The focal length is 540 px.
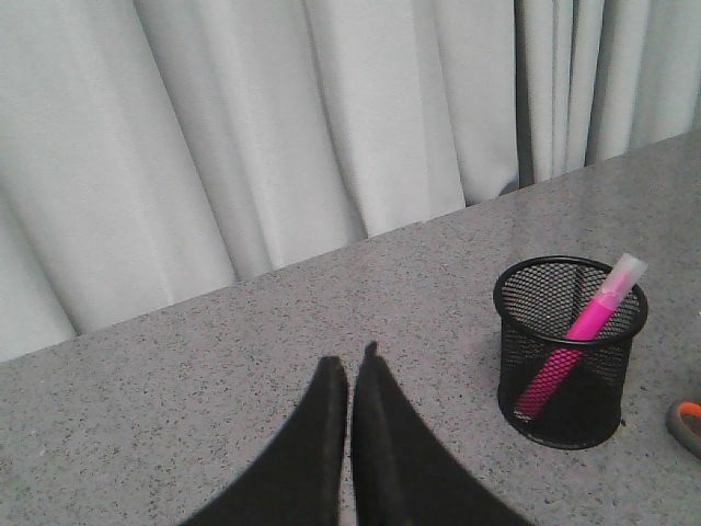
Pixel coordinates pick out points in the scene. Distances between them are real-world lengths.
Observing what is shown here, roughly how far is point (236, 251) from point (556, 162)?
420 mm

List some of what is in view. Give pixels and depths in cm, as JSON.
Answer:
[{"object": "bin", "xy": [523, 368], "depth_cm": 34.1}, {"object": "scissors", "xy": [685, 420], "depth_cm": 35.5}]

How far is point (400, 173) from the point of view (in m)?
0.59

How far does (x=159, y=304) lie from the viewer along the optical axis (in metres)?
0.55

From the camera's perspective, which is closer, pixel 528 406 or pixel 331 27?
pixel 528 406

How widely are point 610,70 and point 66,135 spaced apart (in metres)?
0.61

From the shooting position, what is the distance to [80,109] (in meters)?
0.44

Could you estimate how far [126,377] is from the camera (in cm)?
46.1

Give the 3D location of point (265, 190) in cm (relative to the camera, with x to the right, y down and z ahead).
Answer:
(-8.3, -5.0, 52.6)

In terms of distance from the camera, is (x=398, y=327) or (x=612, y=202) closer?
(x=398, y=327)

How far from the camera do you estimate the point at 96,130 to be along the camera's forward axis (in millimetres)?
445

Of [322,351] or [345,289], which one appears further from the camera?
[345,289]

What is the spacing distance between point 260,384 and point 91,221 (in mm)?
220

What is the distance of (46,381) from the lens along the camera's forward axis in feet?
1.54

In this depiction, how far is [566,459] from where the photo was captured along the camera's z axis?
0.35 meters

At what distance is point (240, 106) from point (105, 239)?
179 millimetres

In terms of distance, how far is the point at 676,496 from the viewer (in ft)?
1.05

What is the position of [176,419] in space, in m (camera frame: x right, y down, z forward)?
(-0.134, 0.136, 0.417)
